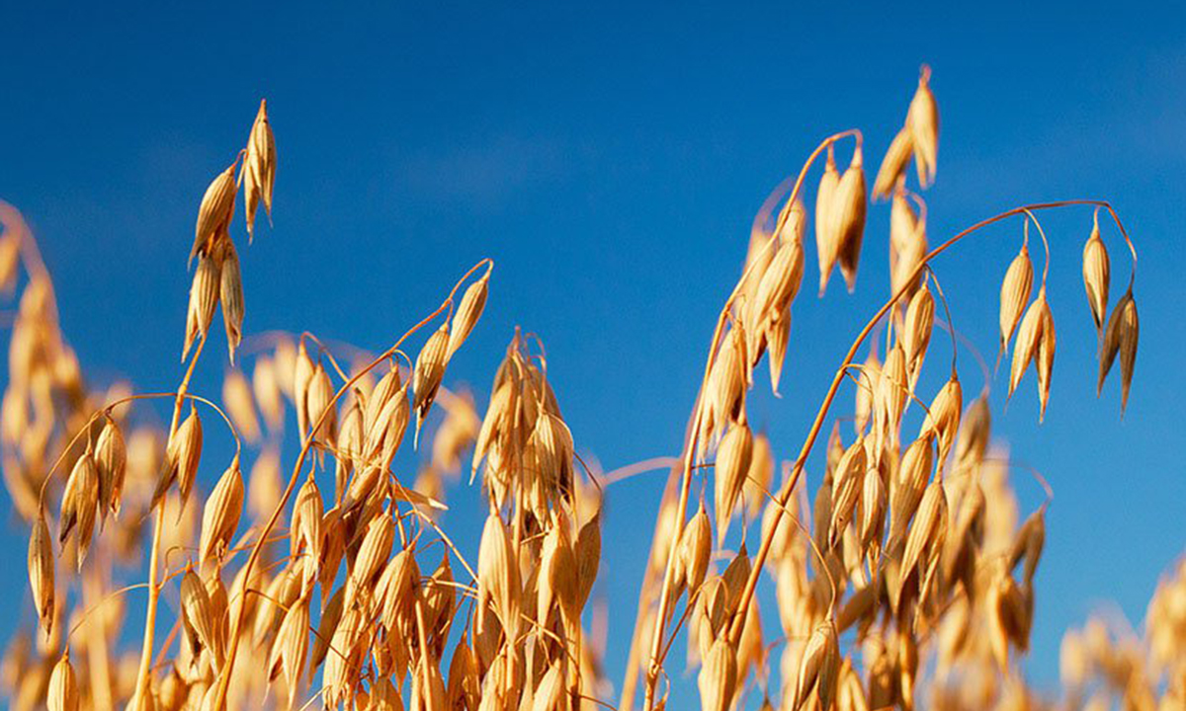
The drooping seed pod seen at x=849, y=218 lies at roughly 0.313 metres from the camera.
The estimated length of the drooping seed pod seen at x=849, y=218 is 0.024 metres.
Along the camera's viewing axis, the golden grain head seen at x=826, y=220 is 0.317 metres out.
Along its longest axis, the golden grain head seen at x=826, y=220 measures 0.025 metres.
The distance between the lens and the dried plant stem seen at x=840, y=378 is 0.297 metres.
